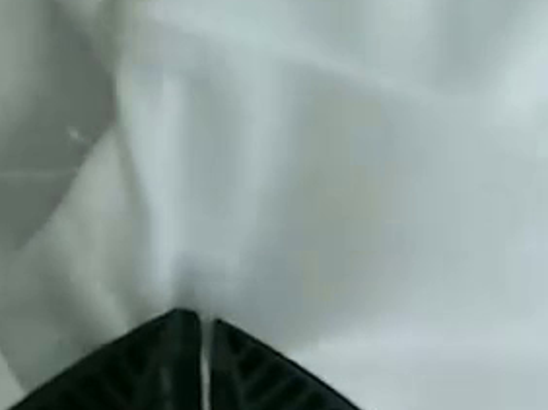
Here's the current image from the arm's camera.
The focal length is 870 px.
1. Let me know whether the white shirt at (479,179) is farther from the camera than 20 cm.
no
2. Would you say the surface at (278,80) sits under 5 cm away from the camera?
no
3. From this vantage point, how far off is the surface at (411,294) (centimeters)? Use a full sentence.
From where the picture was taken, the surface at (411,294) is about 13.2 cm away.
4. how far away is the surface at (317,276) from the camera in this shot
Answer in centimeters. Use a full sentence.
The surface at (317,276) has a depth from the camera of 13.1 cm.
5. In three-dimensional space, how far apart are the white shirt at (479,179) and the surface at (513,315) (centimeters)? Use a full sentence.
distance from the white shirt at (479,179) to the surface at (513,315) is roughly 2.3 cm
6. What distance is there between the surface at (317,276) and the surface at (346,86) (centimeters)? Use a full sentence.
The estimated distance from the surface at (346,86) to the surface at (317,276) is 2.9 cm.
7. What distance separates the surface at (119,117) from the camera (centimeters)? Use a full sentence.
The camera is separated from the surface at (119,117) by 11.8 cm.
8. How far is the surface at (34,356) from me, looking through this camera (centimeters)? Use a full sentence.
The surface at (34,356) is at a depth of 13.0 cm.
